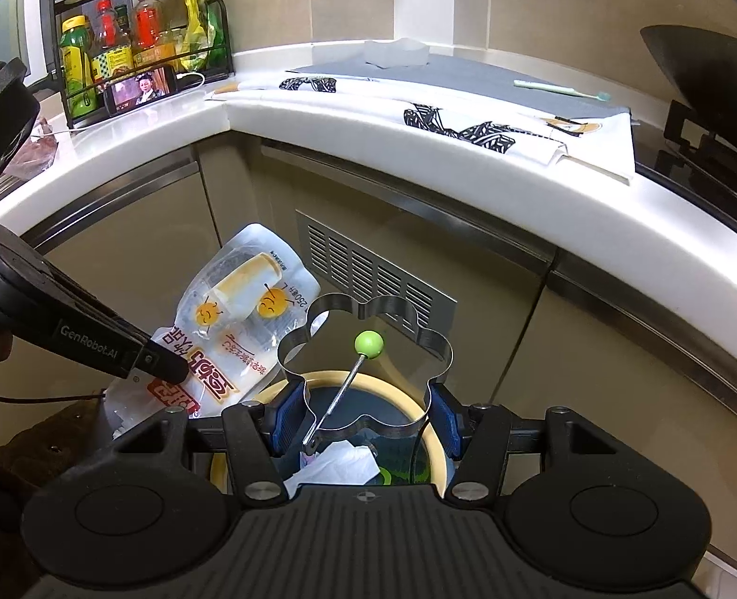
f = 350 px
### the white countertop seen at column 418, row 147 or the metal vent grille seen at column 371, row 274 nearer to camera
white countertop

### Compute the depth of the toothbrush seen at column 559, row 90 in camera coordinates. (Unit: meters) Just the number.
0.412

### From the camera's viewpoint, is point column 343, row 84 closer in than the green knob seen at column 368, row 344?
No

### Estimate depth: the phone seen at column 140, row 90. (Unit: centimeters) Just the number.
52.2

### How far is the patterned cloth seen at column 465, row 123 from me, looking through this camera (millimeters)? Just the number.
189

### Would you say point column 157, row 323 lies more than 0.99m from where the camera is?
No

